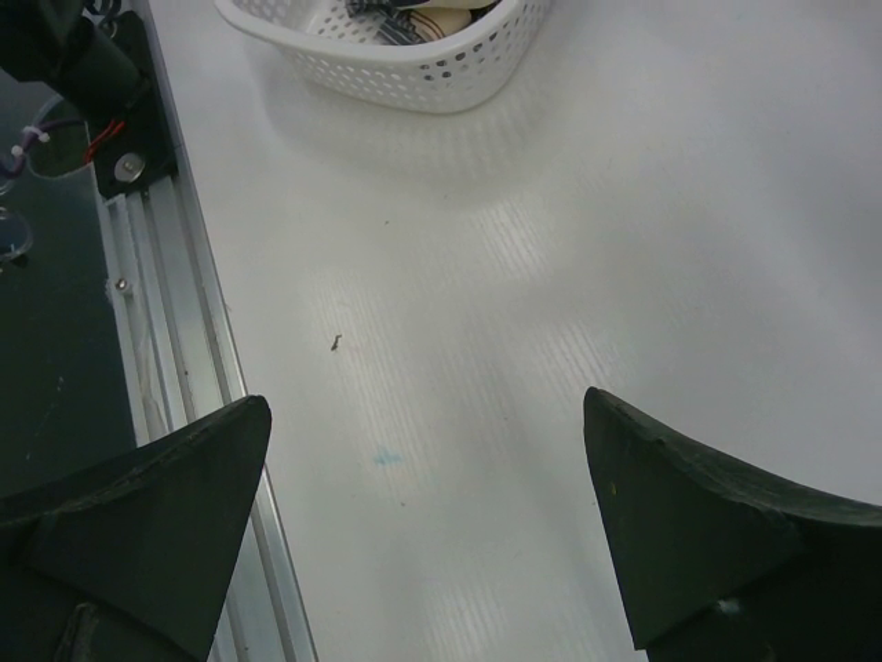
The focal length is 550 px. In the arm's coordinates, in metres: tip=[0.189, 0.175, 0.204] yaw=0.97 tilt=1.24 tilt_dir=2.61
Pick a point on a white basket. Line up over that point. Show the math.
White basket: pixel (451, 75)
Going straight down, the gripper lands at: (504, 476)
Error right in the image ≈ -0.014 m
Error up in the image ≈ 0.239 m
Image right, in the arm's axes = (cos(yaw), sin(yaw)) = (cos(0.97), sin(0.97)) = (0.565, 0.825)
Image up, in the arm's axes = (-sin(yaw), cos(yaw)) = (-0.825, 0.565)
Move = error right × image right + error up × image up = -0.014 × (0.565, 0.825) + 0.239 × (-0.825, 0.565) = (-0.205, 0.123) m
Goal = tip + move = (0.189, 0.175) + (-0.205, 0.123) = (-0.016, 0.298) m
Length of the move = √((-0.205)² + 0.123²) = 0.239 m
Already lined up (within 0.02 m)? 0.239 ≥ 0.02, so no
